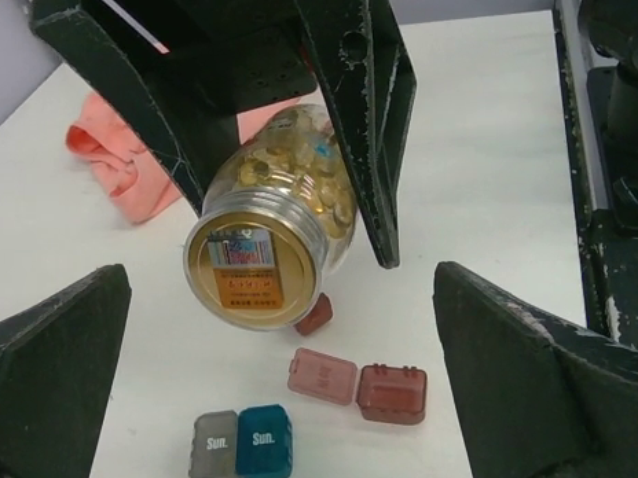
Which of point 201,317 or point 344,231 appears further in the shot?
point 201,317

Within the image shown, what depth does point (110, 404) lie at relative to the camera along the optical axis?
37.1cm

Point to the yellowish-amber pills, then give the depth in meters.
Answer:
(304, 172), 0.163 meters

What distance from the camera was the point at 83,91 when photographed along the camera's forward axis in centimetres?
71.9

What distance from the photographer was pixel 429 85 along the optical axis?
545 millimetres

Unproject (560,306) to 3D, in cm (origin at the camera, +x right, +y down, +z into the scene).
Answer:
(15.3, 4.3, 35.2)

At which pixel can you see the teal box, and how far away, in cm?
(264, 442), 30.8 cm

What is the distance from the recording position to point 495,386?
109mm

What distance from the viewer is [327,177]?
0.549ft

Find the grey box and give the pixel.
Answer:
(213, 447)

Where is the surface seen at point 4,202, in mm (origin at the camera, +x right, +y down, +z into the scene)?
(-350, -40, 574)

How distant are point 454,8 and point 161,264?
0.497 meters

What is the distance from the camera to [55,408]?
100mm

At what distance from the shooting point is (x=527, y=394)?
95 millimetres

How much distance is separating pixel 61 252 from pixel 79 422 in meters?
0.430

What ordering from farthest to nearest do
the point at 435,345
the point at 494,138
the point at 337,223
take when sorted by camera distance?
the point at 494,138 → the point at 435,345 → the point at 337,223

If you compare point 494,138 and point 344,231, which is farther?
point 494,138

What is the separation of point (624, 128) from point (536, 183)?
71 millimetres

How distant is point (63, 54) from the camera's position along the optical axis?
156 millimetres

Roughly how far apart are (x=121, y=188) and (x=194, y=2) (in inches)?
14.19
